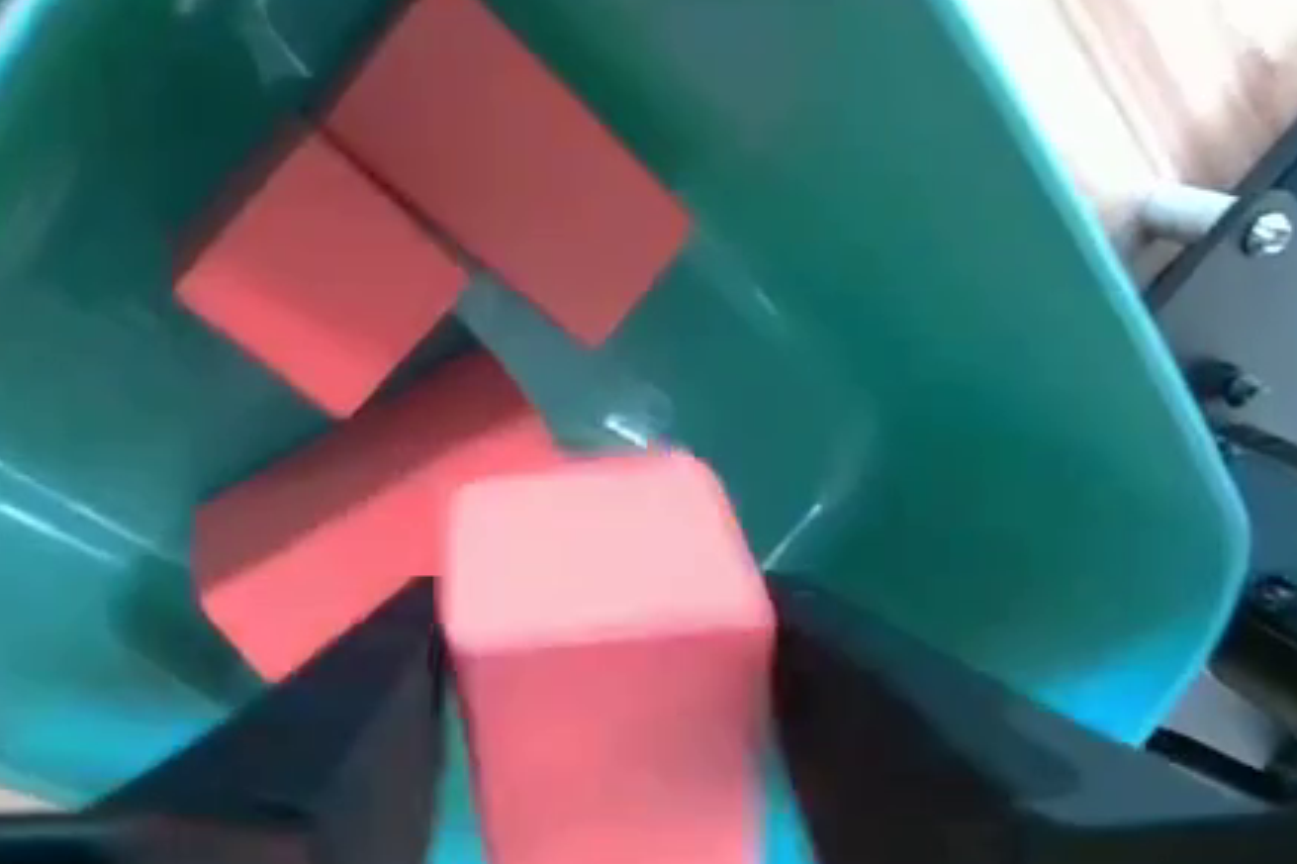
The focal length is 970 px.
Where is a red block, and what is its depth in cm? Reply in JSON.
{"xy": [455, 117], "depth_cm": 13.6}
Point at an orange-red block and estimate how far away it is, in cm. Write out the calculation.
Location: (322, 283)
Endpoints: (241, 209), (401, 354)
Size in the image = √((401 − 241)² + (354 − 209)²) = 216 px
Physical size ≈ 3.0 cm
Distance from the camera = focal length × physical size / size in the image = 970 × 3.0 / 216 = 13.5 cm
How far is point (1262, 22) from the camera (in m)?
0.22
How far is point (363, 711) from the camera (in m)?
0.07
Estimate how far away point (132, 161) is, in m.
0.14
